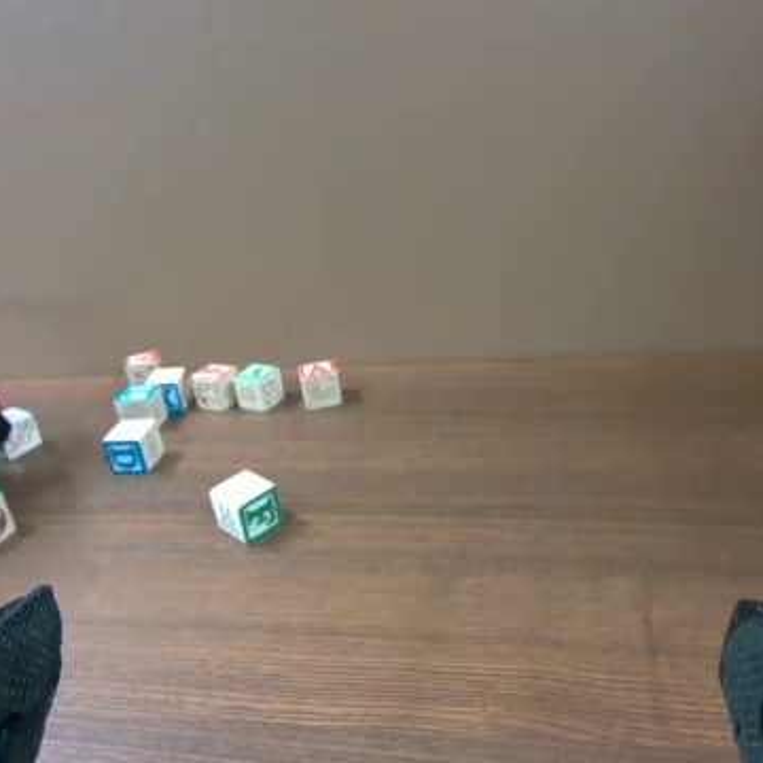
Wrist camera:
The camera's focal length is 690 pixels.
Q: What's the distance between the gripper's fingertips and the bird-marked cube at 132,444? (in inches) A rough figure will do. Say it as you would aloud.
A: Eighteen inches
